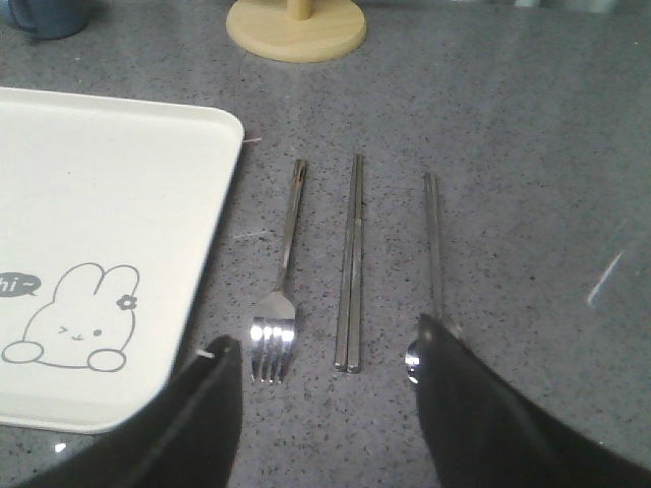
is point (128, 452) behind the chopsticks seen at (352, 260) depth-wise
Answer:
nope
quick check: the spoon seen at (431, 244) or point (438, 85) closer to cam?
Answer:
spoon seen at (431, 244)
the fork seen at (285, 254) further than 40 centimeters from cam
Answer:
nope
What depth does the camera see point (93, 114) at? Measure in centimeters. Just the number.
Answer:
41.9
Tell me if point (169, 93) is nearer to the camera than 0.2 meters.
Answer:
nope
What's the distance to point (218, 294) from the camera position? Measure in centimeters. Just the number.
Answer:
31.0
